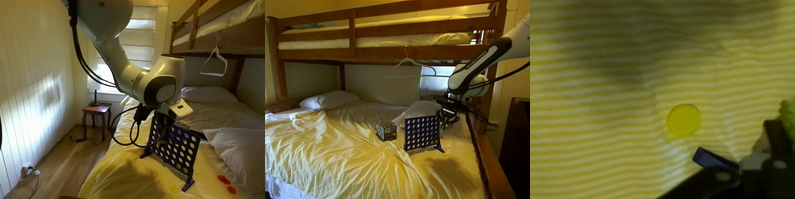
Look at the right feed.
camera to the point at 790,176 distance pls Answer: around 116 millimetres
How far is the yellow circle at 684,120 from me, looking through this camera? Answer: around 373 millimetres
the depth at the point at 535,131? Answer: around 361 millimetres
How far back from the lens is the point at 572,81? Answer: around 347 millimetres
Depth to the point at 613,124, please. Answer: around 365 millimetres
